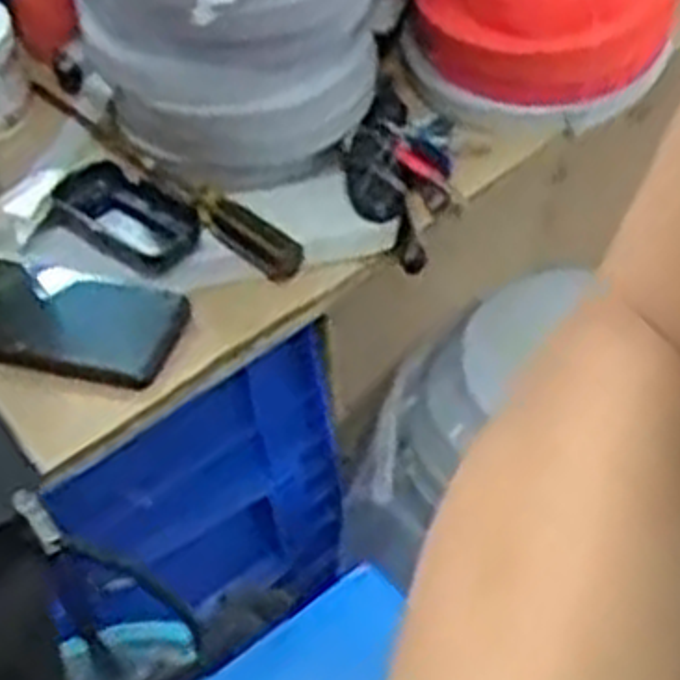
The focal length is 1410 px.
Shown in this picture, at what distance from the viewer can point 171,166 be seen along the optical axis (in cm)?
102.8

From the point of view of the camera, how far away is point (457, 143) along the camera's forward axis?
100.3 cm

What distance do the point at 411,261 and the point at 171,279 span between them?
160 mm

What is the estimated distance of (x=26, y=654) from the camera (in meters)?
0.46

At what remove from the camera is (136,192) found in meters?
1.01

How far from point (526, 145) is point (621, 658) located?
29.43 inches

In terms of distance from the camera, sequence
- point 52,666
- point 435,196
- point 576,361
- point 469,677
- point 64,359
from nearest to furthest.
point 469,677 < point 576,361 < point 52,666 < point 64,359 < point 435,196

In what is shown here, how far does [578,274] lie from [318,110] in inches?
12.33

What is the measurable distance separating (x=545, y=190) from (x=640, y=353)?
2.699 feet

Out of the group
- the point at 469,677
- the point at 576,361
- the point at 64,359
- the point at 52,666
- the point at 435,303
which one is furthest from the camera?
the point at 435,303

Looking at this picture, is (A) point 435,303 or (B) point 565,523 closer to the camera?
(B) point 565,523

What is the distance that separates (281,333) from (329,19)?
0.726 ft

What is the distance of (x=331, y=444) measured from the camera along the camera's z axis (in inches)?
44.30

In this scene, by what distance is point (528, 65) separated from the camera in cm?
98.4

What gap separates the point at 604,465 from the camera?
0.33 meters

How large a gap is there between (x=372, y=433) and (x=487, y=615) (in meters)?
0.82

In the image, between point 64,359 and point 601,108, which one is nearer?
point 64,359

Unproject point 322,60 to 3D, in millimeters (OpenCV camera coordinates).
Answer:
(-12, -195, 994)

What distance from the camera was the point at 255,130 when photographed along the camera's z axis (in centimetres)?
100.2

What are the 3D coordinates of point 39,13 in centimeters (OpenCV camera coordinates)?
(-23.2, -25.3, 112.6)

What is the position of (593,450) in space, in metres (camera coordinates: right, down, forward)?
(0.060, 0.026, 0.328)

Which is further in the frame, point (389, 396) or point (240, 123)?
point (389, 396)

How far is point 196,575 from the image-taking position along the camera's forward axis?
1083 mm
